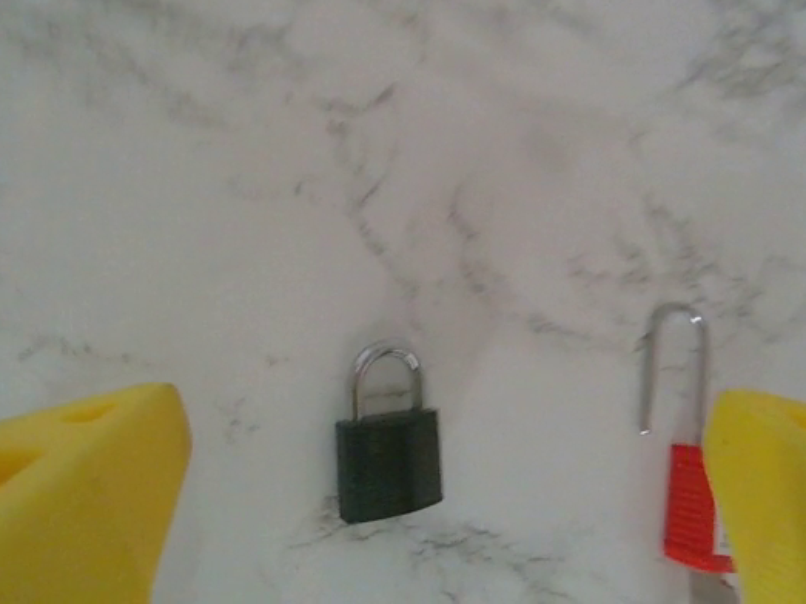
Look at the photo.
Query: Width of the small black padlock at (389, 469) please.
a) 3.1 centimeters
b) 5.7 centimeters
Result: a) 3.1 centimeters
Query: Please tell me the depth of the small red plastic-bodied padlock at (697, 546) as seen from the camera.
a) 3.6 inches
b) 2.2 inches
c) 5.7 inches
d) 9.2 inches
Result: d) 9.2 inches
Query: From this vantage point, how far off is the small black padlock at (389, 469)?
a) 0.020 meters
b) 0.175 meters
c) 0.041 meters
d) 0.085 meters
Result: b) 0.175 meters
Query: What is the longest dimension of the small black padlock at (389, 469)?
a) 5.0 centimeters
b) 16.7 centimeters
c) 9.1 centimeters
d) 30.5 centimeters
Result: a) 5.0 centimeters
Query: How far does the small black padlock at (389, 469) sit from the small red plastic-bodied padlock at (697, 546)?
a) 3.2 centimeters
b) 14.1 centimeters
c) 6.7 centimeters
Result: b) 14.1 centimeters
